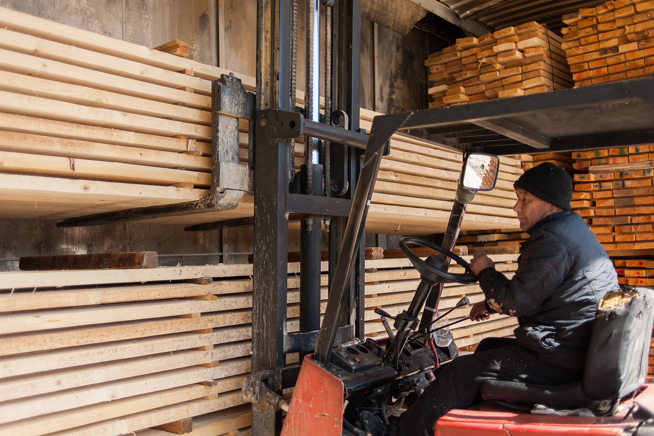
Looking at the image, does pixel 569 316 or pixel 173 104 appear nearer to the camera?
pixel 569 316

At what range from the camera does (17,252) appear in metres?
4.27

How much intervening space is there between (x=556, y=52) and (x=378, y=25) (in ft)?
7.62

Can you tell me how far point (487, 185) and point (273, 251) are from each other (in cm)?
121

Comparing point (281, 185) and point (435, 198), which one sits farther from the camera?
point (435, 198)

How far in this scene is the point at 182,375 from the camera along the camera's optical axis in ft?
10.5

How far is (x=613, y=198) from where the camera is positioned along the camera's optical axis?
6422mm

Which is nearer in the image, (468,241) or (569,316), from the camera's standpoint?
(569,316)

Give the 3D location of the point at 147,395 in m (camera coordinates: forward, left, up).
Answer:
(3.07, 1.00, -0.99)

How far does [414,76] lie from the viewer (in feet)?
26.9

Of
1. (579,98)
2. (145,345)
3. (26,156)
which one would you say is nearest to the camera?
(579,98)

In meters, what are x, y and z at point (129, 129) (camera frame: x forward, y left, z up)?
(3.01, 1.08, 0.48)

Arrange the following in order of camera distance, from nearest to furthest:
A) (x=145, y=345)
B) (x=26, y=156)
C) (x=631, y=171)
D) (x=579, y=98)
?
(x=579, y=98), (x=26, y=156), (x=145, y=345), (x=631, y=171)

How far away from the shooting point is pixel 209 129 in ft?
10.9

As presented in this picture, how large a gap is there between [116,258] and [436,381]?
186 cm

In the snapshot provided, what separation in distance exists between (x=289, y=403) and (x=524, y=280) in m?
1.26

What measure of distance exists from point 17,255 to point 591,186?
602cm

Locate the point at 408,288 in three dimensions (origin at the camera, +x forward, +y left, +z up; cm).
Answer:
(489, -72, -63)

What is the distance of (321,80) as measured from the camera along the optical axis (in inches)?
222

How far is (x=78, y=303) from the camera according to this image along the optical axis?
2816 mm

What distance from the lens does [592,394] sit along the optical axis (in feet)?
6.99

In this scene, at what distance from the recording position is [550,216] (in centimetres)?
260

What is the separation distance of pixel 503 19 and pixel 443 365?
6.34 metres
